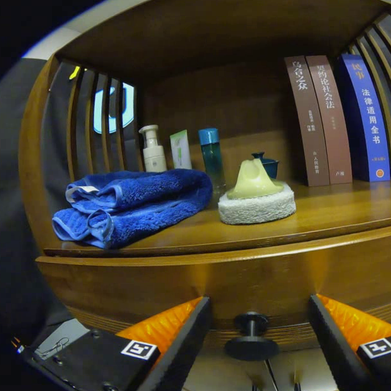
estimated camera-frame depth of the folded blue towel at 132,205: 20.6 centimetres
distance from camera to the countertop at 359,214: 12.7 centimetres
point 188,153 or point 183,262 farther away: point 188,153
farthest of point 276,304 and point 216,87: point 216,87
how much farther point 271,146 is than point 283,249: 32.6 centimetres
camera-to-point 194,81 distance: 46.8 centimetres
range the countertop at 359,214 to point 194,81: 51.2 centimetres
